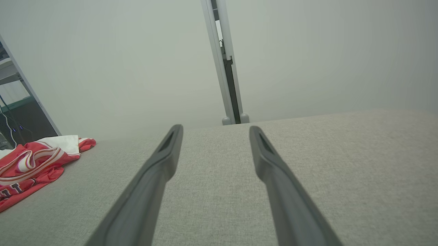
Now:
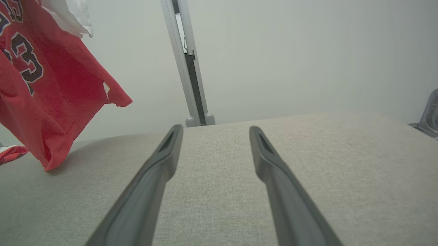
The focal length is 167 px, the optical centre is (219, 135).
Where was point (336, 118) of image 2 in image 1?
[377, 115]
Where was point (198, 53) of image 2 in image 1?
[236, 57]
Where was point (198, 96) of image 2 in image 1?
[234, 97]
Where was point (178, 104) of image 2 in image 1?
[216, 105]
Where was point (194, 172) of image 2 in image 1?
[245, 159]
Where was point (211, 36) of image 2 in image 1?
[248, 41]
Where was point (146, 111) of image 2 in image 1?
[187, 112]
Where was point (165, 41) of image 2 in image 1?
[207, 49]
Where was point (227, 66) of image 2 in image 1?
[262, 68]
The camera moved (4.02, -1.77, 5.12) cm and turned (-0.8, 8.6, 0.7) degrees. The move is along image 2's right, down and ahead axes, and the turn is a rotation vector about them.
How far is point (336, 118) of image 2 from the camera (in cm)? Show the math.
In image 1: (377, 115)
Lens distortion: small
Corrected for the turn = (377, 115) rotated by (0.8, -8.6, -0.7) degrees = (335, 114)
Parallax in y = 114 - 118 = -4 px, too small to triangulate
Estimated depth ≈ 33.9 cm
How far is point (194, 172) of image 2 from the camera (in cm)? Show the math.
In image 1: (245, 159)
Lens distortion: small
Corrected for the turn = (245, 159) rotated by (0.8, -8.6, -0.7) degrees = (220, 156)
Parallax in x = 220 - 194 = 26 px
Pixels from centre = 220 - 219 = 1 px
Depth = (focal length × move right - pixels from centre × move ahead) / parallax = (167 × 4.02 - 1 × 5.12) / 26 = (671.34 - 5.12) / 26 = 666.22 / 26 = 25.6 cm
